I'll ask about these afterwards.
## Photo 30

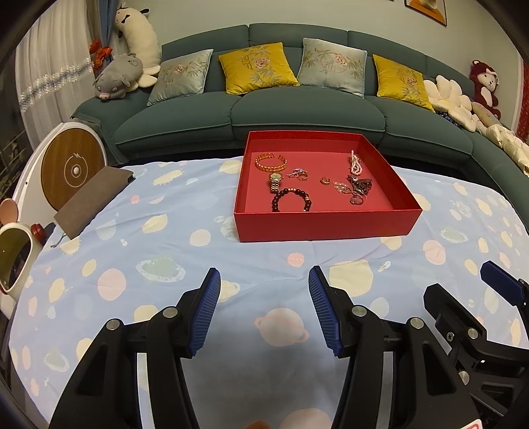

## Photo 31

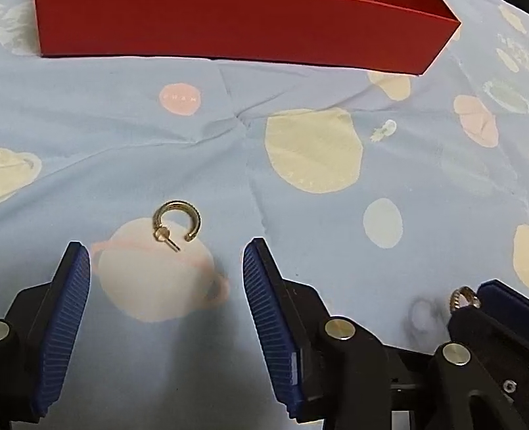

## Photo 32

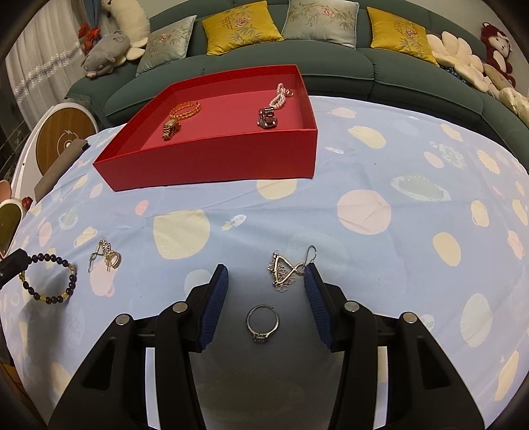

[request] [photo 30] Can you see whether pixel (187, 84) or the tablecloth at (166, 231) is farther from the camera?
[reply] Pixel (187, 84).
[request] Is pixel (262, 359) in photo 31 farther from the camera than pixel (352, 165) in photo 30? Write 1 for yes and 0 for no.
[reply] 0
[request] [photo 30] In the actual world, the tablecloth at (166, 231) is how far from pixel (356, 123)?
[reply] 33.8 inches.
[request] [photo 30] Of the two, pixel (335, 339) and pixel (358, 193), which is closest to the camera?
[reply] Pixel (335, 339).
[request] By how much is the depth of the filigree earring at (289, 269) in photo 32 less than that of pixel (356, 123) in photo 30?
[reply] 24.9 inches.
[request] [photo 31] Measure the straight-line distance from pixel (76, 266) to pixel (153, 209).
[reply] 2.2 inches.
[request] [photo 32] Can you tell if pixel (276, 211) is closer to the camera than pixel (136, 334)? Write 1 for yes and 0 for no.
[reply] 0
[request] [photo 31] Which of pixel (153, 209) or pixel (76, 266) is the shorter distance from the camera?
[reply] Pixel (76, 266).
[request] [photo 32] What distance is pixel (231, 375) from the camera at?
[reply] 3.6 inches.
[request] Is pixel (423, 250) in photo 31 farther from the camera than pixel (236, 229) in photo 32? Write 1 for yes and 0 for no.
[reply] 1
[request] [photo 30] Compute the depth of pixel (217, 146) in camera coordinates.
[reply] 36.8 inches.
